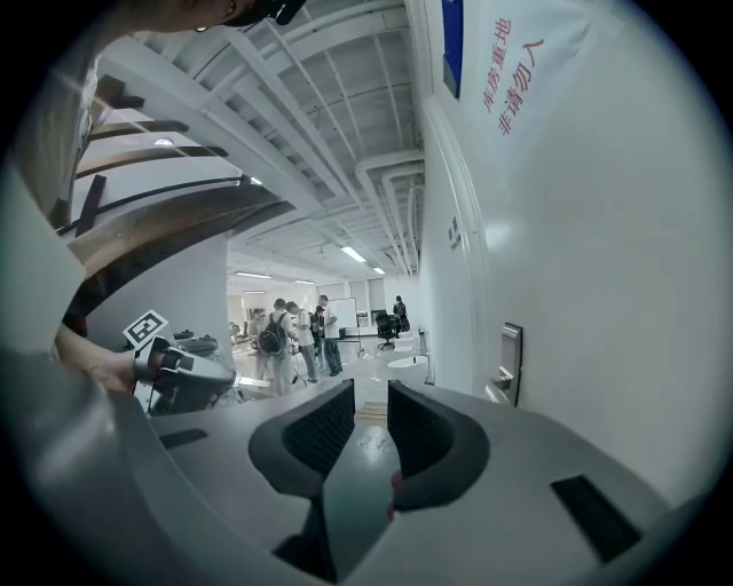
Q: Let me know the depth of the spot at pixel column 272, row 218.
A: around 181.8 cm
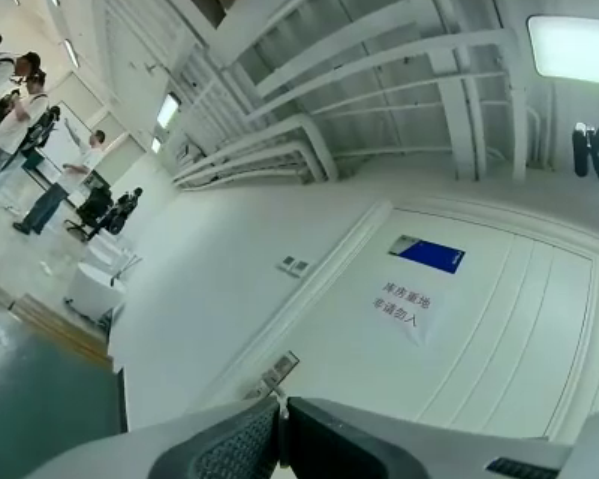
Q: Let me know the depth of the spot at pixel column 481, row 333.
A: around 54.8 cm
